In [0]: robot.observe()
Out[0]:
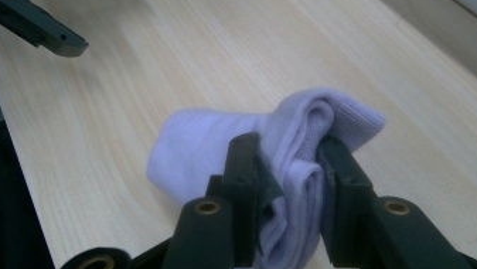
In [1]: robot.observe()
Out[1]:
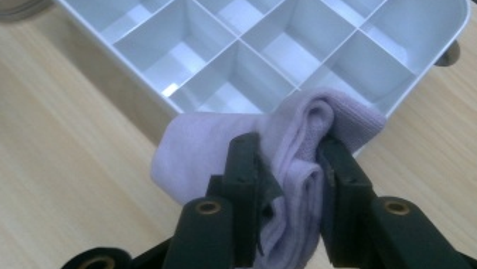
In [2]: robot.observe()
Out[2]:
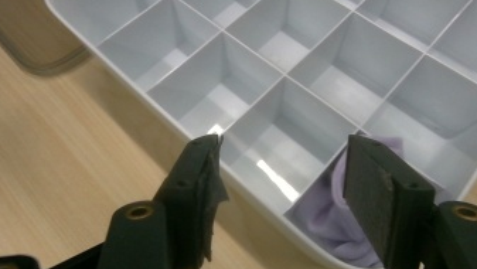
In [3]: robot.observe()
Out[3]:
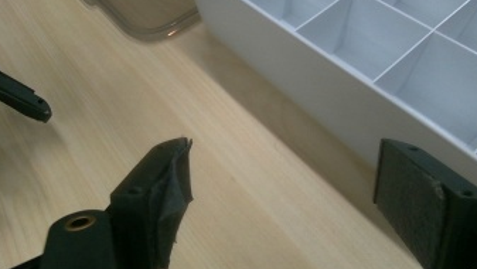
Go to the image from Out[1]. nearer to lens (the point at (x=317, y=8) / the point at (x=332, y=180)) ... The point at (x=332, y=180)
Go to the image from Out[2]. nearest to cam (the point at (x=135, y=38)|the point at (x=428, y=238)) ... The point at (x=428, y=238)
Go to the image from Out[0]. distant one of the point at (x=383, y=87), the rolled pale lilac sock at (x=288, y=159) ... The point at (x=383, y=87)
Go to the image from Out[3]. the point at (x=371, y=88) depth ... 0.141 meters
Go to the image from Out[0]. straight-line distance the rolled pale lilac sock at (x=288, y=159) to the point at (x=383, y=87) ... 0.110 meters
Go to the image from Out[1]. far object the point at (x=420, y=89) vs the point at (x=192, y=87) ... The point at (x=420, y=89)
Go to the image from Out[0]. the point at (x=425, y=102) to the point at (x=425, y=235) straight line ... 0.126 meters
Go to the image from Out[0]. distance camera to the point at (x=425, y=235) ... 0.055 meters
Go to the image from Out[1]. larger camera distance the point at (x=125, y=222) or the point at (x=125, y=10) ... The point at (x=125, y=10)
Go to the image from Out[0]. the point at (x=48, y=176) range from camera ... 0.179 meters
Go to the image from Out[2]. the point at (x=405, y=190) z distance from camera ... 0.066 meters
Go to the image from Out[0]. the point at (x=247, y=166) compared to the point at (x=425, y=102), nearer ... The point at (x=247, y=166)
